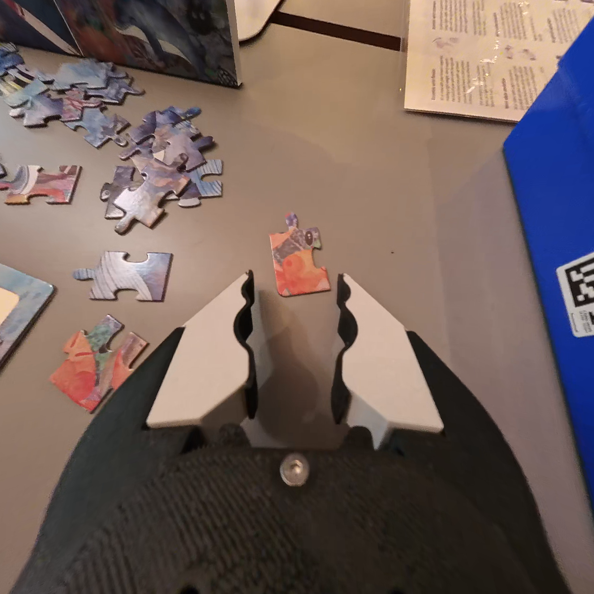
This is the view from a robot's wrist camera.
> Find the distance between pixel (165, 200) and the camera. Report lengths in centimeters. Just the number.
18.2
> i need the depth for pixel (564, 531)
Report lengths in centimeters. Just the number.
12.2
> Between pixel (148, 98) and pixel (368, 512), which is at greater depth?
pixel (148, 98)
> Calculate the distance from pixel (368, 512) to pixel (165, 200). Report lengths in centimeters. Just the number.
20.7
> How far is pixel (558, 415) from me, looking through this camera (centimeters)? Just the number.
13.7
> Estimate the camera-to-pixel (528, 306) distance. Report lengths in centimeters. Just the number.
15.6
